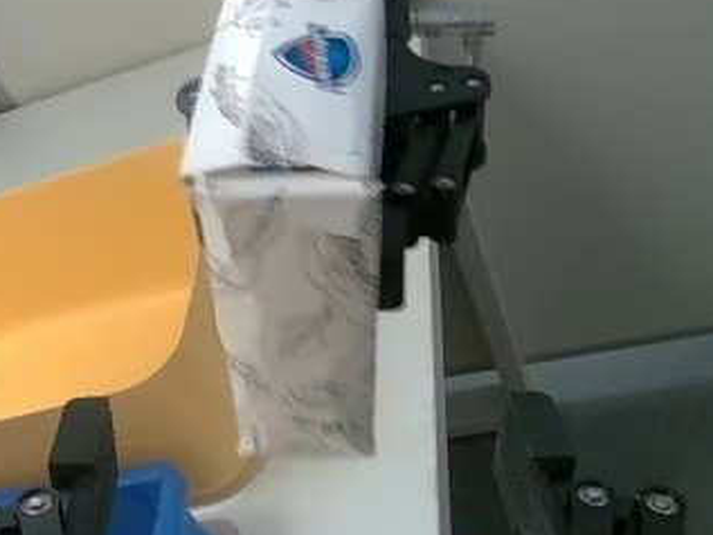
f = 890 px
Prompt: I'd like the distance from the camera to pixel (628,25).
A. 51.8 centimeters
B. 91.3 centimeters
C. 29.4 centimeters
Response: B.

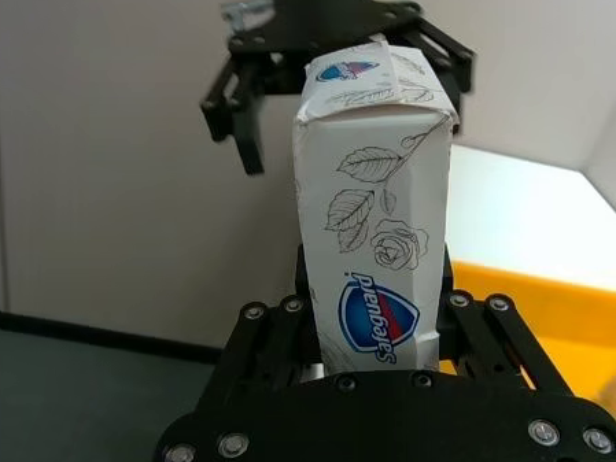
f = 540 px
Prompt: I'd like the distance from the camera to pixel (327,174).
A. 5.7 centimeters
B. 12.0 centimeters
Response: B.

